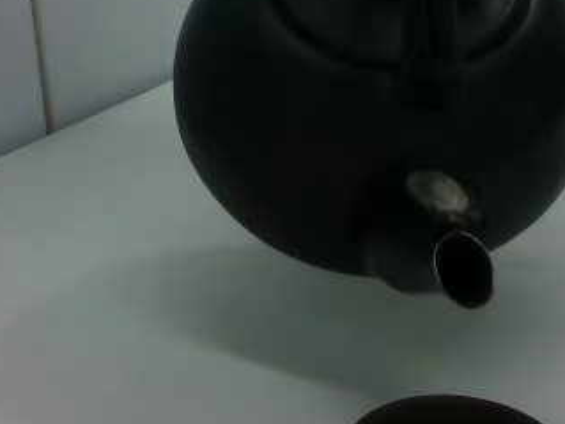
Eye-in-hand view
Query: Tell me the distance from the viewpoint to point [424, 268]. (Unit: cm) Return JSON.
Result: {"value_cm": 24.8}
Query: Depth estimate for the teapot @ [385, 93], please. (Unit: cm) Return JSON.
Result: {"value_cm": 26.2}
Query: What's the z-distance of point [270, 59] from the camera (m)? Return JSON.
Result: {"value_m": 0.273}
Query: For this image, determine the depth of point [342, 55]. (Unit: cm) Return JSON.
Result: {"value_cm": 26.5}
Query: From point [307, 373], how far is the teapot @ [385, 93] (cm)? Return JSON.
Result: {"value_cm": 10.8}
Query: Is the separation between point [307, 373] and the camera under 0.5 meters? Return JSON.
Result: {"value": true}
